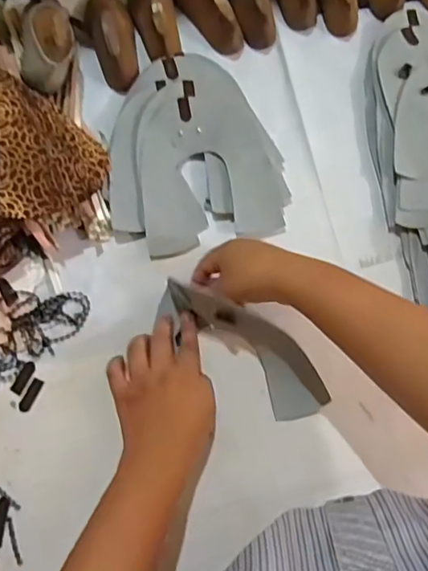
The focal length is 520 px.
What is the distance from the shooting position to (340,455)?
450mm

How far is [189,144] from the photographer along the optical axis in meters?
0.554

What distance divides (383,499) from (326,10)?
0.542m

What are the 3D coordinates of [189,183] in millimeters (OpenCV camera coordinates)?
(-26, -108, 546)

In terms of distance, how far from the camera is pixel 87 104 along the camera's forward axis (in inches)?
23.06

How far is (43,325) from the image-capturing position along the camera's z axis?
0.495 meters

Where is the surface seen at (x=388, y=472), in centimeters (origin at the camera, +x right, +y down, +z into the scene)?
(15.0, 16.1, 44.5)

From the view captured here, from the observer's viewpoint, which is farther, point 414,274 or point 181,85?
point 181,85

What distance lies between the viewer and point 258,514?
41.8 centimetres

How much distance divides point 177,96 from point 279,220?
0.577ft

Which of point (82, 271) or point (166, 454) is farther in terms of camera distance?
point (82, 271)

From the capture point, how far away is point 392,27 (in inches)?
23.72

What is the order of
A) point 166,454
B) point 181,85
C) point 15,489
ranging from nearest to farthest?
1. point 166,454
2. point 15,489
3. point 181,85

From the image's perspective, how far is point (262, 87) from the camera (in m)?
0.588

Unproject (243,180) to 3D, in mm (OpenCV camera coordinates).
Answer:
(31, -109, 529)

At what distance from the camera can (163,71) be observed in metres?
0.573

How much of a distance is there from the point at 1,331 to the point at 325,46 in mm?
484

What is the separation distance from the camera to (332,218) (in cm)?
53.5

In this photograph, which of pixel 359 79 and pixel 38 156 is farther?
pixel 359 79

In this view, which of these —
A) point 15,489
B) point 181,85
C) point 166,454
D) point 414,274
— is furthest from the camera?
point 181,85

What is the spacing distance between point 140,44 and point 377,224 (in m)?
0.352

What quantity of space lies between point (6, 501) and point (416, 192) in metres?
0.478

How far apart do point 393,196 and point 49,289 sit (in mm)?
359
